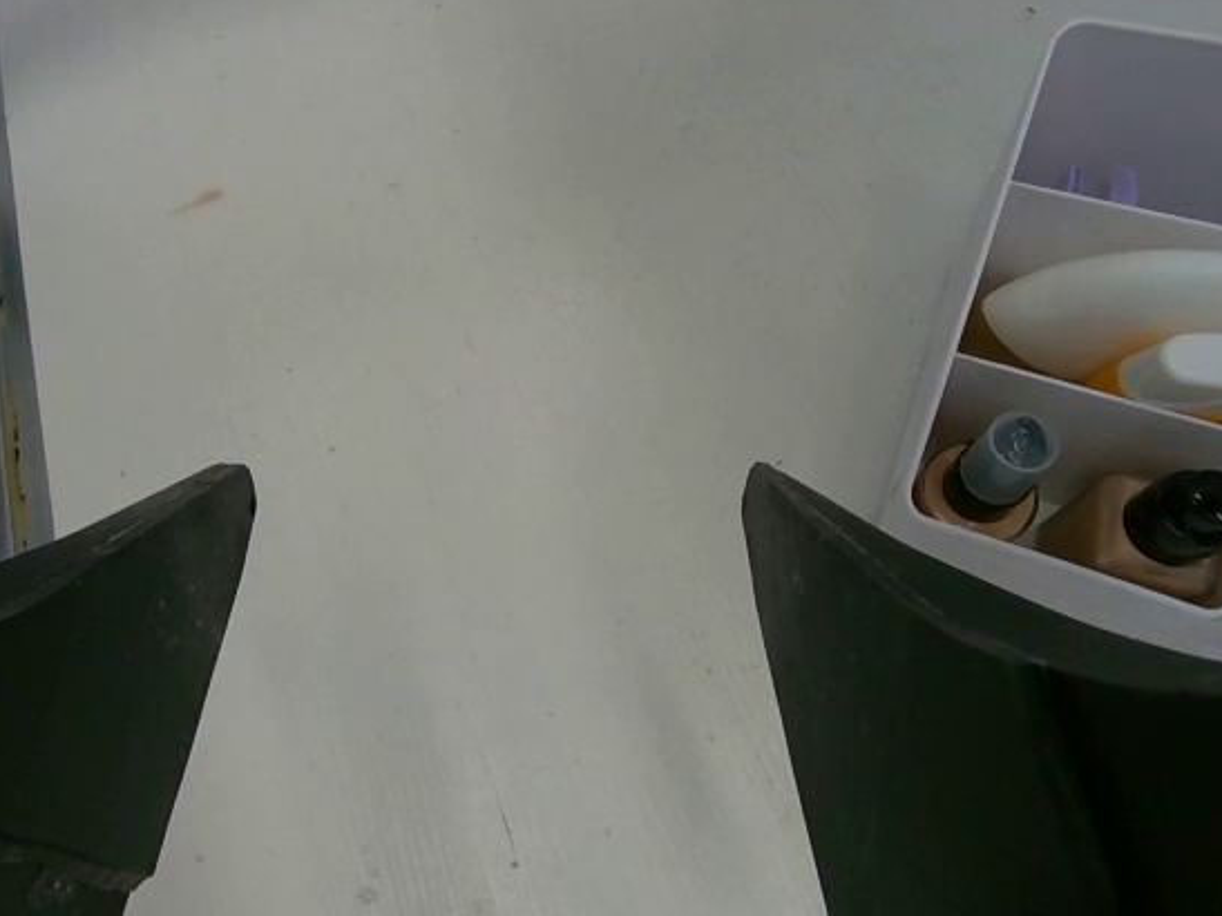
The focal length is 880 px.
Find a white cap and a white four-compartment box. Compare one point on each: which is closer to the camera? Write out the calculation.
White cap: pixel (1189, 374), depth ≈ 23.3 cm
White four-compartment box: pixel (1149, 101), depth ≈ 26.9 cm
Compare the depths: 23.3 < 26.9
Closer: white cap
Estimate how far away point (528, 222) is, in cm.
42.7
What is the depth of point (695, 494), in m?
0.358
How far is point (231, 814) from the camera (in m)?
0.335
